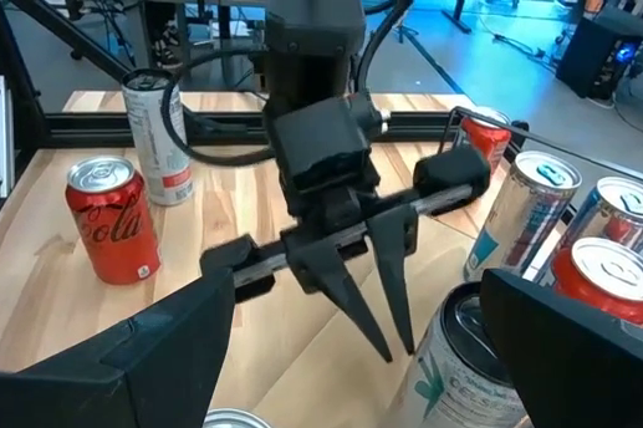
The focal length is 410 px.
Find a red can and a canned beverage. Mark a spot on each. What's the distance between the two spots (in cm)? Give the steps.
Red can: pixel (106, 198), depth ≈ 34.0 cm
Canned beverage: pixel (544, 179), depth ≈ 31.3 cm
Gap in the image plane ≈ 35.6 cm
Depth gap = 34.0 - 31.3 = 2.7 cm
Straight-line distance = √(gap in the image plane² + depth gap²) = √(35.6² + 2.7²) = 35.7 cm
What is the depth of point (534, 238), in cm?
34.0
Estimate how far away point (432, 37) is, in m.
3.766
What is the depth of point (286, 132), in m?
0.206
